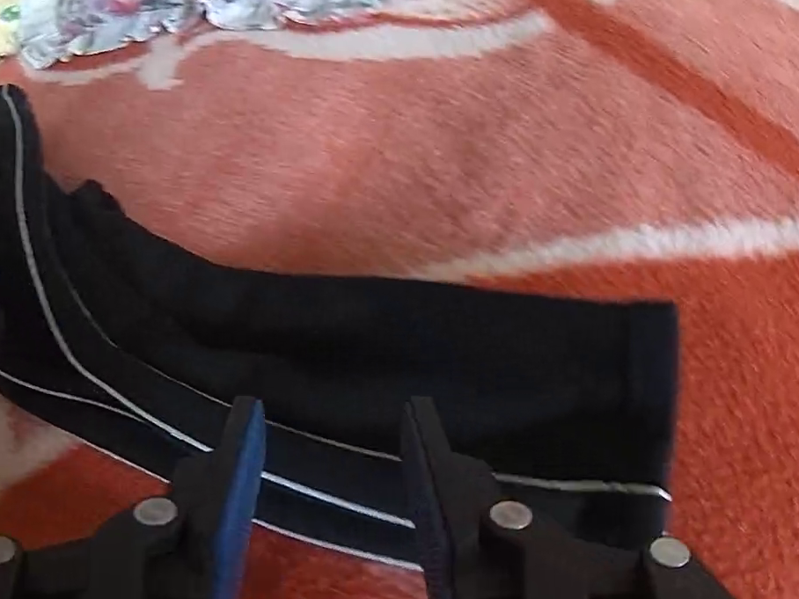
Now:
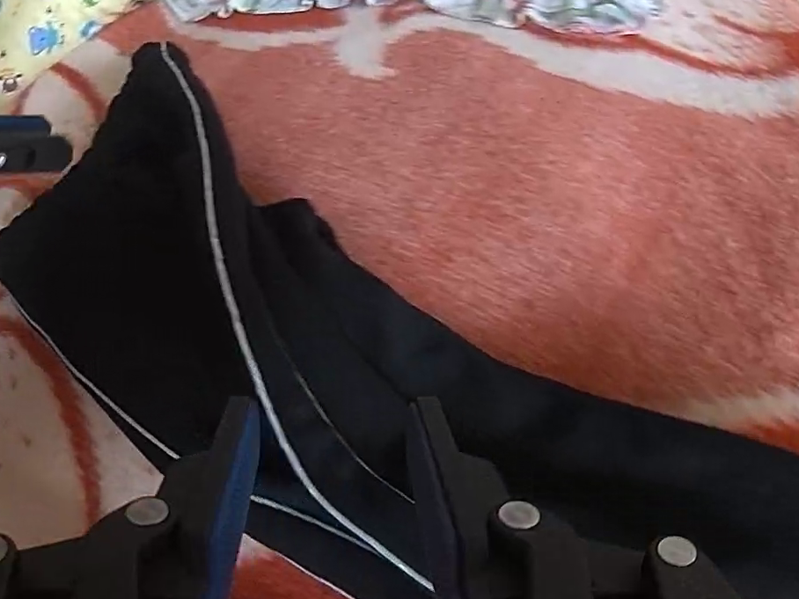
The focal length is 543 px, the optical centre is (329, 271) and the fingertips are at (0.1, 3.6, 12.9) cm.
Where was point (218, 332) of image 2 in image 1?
[24, 290]
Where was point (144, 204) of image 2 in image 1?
out of view
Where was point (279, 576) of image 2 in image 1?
[91, 464]
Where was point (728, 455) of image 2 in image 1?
[411, 304]
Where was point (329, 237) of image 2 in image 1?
[112, 205]
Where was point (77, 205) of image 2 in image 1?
out of view
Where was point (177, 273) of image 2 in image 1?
[11, 251]
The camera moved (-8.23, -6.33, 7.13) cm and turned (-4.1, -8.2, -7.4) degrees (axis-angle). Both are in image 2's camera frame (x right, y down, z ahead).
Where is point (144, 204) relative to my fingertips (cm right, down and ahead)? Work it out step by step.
In image 1: out of view, so can't triangulate
Depth ~ 30.5 cm
Right of the camera ~ -10.9 cm
Down from the camera ~ -4.0 cm
Offset = (right, down, depth) - fingertips = (-10.9, -4.0, 30.5) - (0.1, 3.6, 12.9) = (-11.0, -7.6, 17.6) cm
Would closing now pinch that exact spot? no
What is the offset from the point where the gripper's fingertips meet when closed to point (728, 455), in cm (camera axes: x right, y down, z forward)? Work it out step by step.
In image 1: (411, 304)
Lens distortion: too large to triangulate
Depth ~ 14.4 cm
Right of the camera ~ 14.0 cm
Down from the camera ~ 6.4 cm
Offset = (right, down, depth) - fingertips = (14.0, 6.4, 14.4) - (0.1, 3.6, 12.9) = (13.9, 2.8, 1.5) cm
Would closing now pinch that exact spot? no
